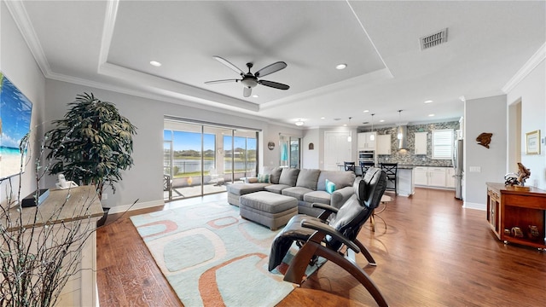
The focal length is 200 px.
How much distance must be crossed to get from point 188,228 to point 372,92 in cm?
436

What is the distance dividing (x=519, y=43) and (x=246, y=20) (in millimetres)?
3216

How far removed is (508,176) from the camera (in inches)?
121

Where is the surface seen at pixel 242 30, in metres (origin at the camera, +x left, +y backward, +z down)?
(0.35, -2.31, -1.44)

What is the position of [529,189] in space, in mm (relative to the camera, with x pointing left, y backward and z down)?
(-3454, -2666, 488)

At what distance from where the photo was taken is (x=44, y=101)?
10.9ft

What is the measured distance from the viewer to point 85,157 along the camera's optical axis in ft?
10.1

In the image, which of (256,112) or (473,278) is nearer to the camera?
(473,278)

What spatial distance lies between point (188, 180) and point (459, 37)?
634 centimetres

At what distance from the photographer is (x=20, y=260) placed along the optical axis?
766 mm

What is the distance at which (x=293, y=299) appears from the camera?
1.71m

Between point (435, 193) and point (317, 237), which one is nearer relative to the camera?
point (317, 237)

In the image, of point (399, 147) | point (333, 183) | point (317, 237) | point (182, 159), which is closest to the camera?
point (317, 237)

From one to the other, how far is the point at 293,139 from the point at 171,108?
224 inches

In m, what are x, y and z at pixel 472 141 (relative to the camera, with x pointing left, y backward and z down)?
(-4.51, -4.48, -0.28)

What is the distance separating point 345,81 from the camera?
12.6 ft

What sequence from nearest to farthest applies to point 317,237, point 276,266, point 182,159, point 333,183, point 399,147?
point 317,237, point 276,266, point 333,183, point 182,159, point 399,147

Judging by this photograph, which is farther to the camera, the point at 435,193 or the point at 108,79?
the point at 435,193

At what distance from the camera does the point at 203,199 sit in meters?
5.24

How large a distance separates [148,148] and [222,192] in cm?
243

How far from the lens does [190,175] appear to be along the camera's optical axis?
5.77 meters

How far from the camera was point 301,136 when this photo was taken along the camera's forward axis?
367 inches

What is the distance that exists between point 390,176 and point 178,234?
611 cm
